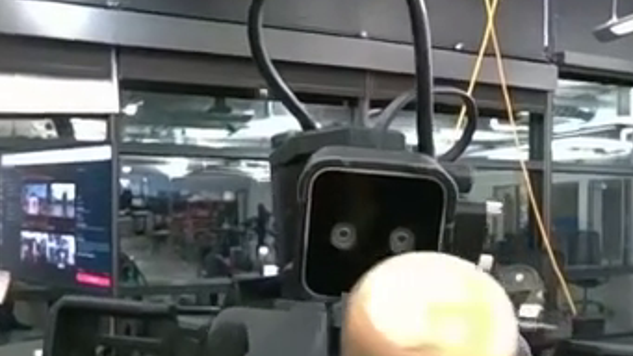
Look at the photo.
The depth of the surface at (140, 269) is twelve feet.
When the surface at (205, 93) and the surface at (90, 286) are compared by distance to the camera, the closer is the surface at (90, 286).
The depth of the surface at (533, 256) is fourteen feet.
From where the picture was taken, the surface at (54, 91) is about eleven feet away.
